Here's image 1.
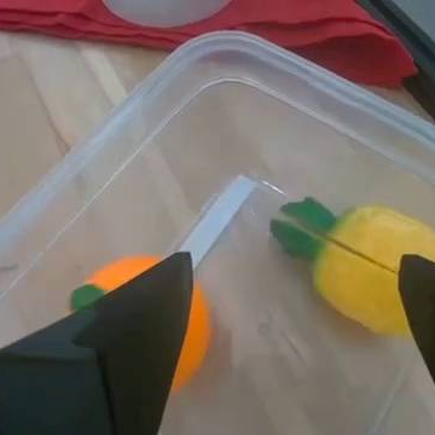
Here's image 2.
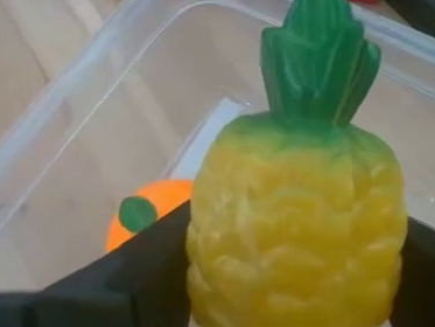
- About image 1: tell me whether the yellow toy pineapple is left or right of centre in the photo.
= right
